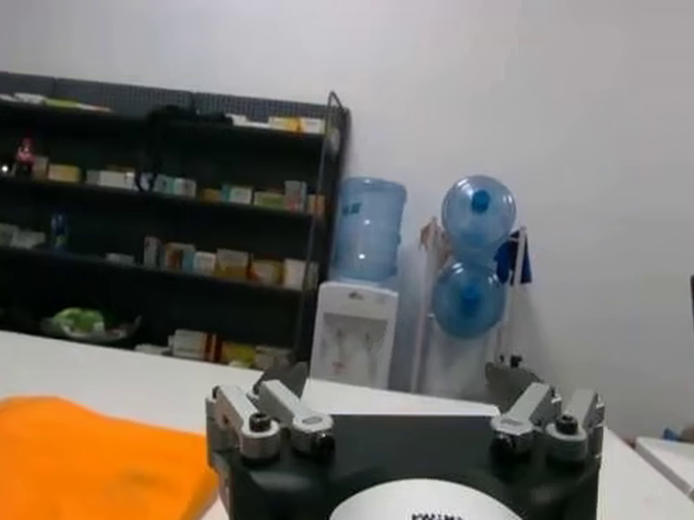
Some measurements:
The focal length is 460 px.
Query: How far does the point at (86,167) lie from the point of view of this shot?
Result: 2.3 meters.
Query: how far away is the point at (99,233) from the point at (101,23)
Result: 1.0 meters.
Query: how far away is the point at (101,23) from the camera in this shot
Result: 2.3 meters.
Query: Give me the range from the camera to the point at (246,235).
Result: 2.2 meters.
